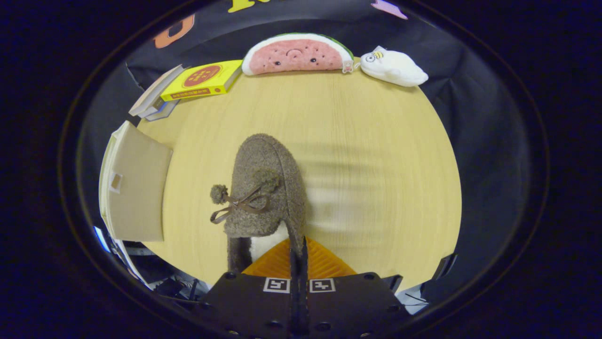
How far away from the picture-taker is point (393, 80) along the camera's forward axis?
0.293 m

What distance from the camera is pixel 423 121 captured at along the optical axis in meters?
0.287

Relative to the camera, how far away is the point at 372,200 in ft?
0.734

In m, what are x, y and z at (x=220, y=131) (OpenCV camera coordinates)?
(-0.180, -0.099, 0.274)

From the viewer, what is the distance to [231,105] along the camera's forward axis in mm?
301

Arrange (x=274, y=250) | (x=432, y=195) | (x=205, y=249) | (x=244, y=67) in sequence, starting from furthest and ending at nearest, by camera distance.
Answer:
(x=244, y=67)
(x=432, y=195)
(x=205, y=249)
(x=274, y=250)

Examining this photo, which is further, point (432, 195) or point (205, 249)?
point (432, 195)

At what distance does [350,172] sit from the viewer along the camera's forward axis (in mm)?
241

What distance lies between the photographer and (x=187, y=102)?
0.324 m

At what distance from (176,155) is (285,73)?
0.382 metres

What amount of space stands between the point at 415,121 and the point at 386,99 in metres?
0.100

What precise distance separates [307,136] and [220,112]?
229 mm

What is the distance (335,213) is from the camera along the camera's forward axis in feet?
0.717

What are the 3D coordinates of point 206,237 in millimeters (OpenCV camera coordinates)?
(-176, 133, 201)

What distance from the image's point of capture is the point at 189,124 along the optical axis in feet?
0.949

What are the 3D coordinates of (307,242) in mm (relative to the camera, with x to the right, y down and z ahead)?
(2, 77, 130)

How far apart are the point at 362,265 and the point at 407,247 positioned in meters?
0.093

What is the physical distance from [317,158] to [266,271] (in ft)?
0.674

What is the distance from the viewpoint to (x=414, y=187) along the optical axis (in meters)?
0.229

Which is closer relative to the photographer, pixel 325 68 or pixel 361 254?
pixel 361 254

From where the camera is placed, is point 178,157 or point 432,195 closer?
point 432,195

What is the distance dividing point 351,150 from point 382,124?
11.4 centimetres

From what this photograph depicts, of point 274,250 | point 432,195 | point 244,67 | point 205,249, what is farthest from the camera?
point 244,67
